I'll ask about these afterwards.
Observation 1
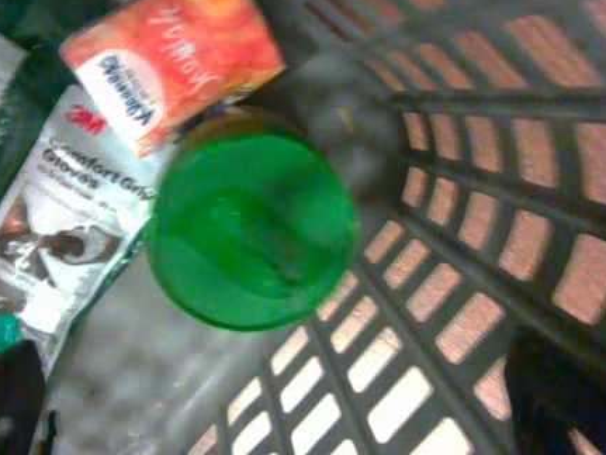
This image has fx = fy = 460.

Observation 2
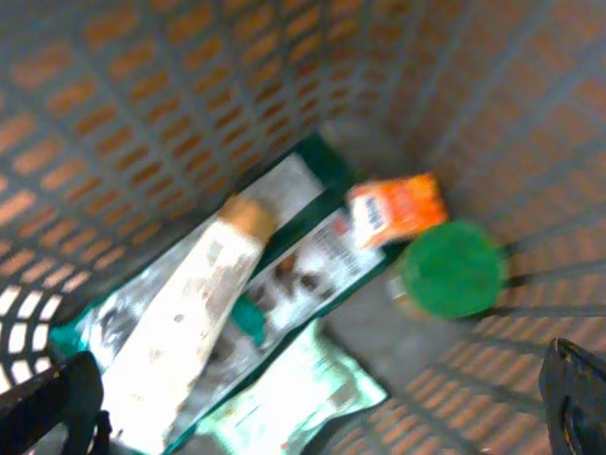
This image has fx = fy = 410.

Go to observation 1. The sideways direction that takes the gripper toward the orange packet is left.
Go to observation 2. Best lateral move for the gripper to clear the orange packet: left.
